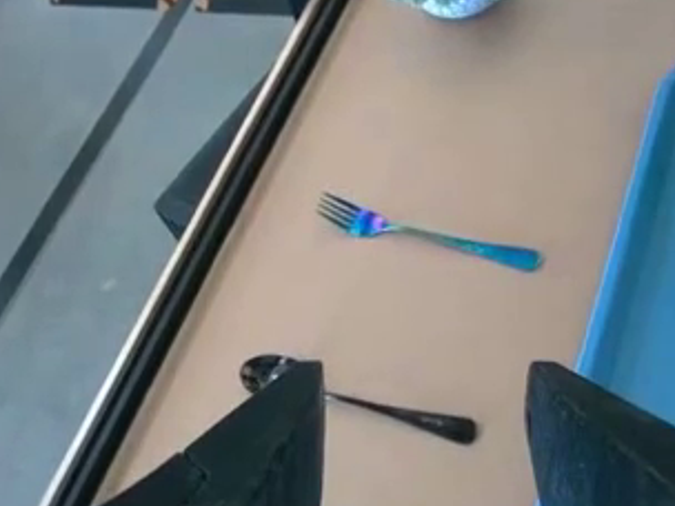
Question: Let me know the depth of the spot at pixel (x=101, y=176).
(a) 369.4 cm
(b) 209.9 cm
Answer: b

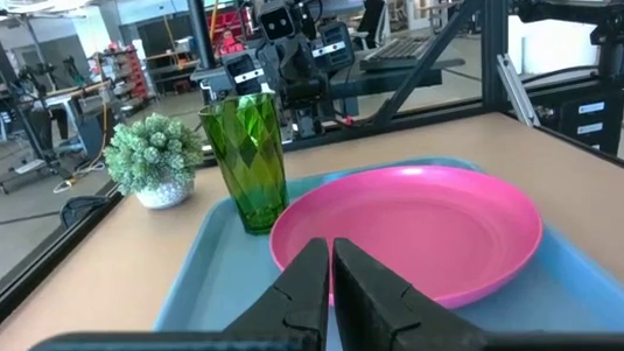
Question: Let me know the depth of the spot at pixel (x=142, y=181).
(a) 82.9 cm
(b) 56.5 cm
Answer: b

